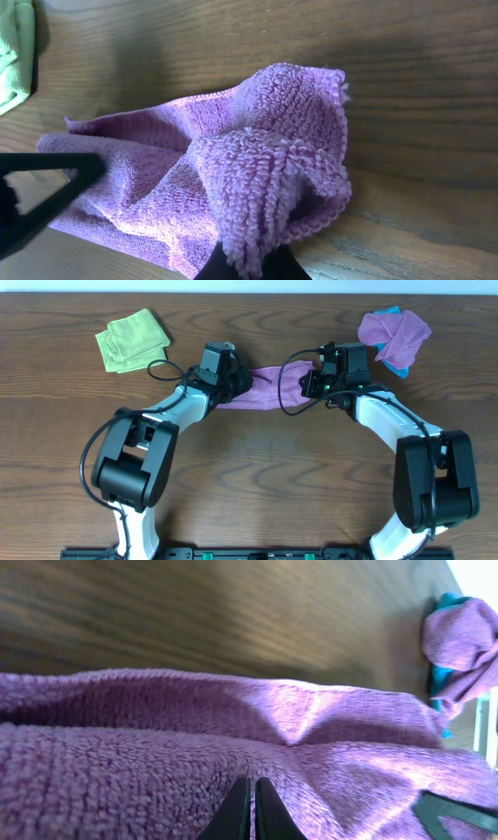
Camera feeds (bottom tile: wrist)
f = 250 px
Input: nearer the camera? pixel x=367, y=763 or pixel x=134, y=788
Output: pixel x=134, y=788
Input: Can you tell if pixel x=466, y=653 is closer to the camera than the purple cloth near x=155, y=770?
Output: no
Input: Depth of pixel x=66, y=657 from the viewer?
Output: 9.0 cm
Input: From the camera, how far is pixel x=398, y=774?
Output: 15.4 cm
Input: Quick one: depth of pixel x=43, y=615?
Output: 8.6 cm
